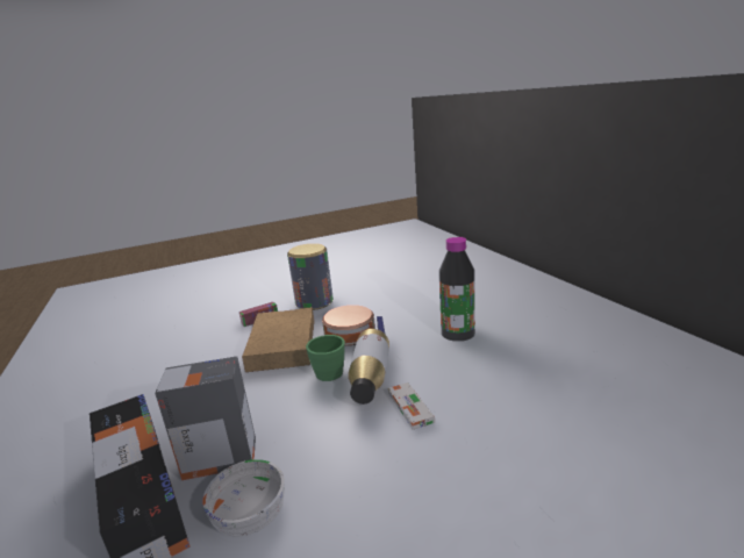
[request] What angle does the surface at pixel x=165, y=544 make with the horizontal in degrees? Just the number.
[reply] 90
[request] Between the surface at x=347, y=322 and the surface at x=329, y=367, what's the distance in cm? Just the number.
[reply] 11
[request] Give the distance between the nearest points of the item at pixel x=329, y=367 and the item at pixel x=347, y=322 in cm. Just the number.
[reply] 5
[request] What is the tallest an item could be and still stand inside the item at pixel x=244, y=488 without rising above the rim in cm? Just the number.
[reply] 2
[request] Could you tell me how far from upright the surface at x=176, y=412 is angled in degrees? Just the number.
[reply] 0
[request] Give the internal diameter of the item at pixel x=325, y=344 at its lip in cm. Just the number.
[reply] 5
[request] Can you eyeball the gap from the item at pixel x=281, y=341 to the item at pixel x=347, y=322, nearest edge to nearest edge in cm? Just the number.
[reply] 2
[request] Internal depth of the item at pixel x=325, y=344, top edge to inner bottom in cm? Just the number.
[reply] 4
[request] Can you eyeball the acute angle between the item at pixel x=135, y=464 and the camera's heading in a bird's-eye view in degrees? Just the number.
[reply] 30
